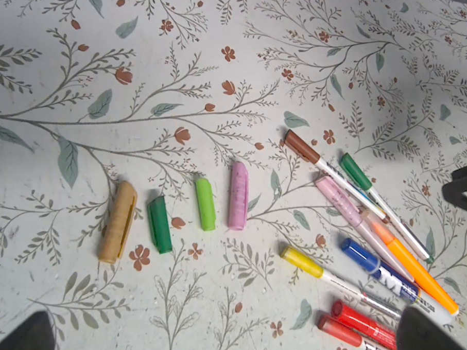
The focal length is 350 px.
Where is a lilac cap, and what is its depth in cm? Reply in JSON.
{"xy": [238, 196], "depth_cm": 31.0}
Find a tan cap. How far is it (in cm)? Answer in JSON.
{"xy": [119, 221], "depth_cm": 26.5}
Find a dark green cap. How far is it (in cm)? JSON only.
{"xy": [160, 223], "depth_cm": 27.7}
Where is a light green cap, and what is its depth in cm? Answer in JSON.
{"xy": [206, 204], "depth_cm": 29.8}
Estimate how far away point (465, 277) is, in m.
0.395
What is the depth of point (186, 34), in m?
0.365
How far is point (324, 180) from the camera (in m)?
0.352
